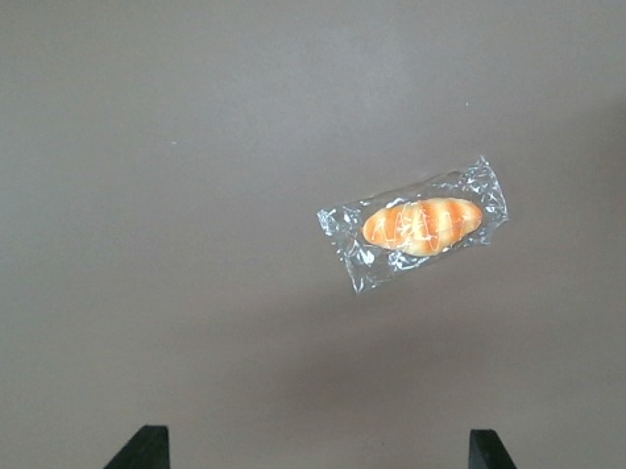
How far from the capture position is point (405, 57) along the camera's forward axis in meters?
0.564

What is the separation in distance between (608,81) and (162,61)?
49.7 centimetres

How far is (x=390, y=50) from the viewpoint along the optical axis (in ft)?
1.850

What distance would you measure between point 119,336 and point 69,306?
69 millimetres

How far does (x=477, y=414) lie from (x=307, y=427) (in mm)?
209

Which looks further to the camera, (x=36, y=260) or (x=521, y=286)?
(x=36, y=260)

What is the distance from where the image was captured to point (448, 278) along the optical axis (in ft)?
1.930

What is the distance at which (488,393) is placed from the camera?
0.600 m

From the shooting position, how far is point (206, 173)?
0.597 meters

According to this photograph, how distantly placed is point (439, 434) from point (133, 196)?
1.514 feet

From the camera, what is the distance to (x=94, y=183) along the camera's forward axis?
1.996ft

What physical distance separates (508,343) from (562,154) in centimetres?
22.9

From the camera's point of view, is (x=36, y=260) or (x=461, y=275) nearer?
(x=461, y=275)

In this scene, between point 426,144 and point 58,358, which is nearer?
point 426,144

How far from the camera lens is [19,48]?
1.953 ft

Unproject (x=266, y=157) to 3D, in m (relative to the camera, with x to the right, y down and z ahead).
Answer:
(-0.051, -0.087, 0.589)

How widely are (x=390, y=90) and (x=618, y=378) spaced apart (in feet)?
1.443

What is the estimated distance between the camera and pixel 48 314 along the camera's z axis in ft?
2.076

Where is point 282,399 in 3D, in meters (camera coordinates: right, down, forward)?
(-0.036, 0.202, 0.623)

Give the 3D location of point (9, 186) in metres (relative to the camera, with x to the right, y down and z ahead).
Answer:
(-0.348, -0.055, 0.616)

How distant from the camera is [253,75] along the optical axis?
0.579 m
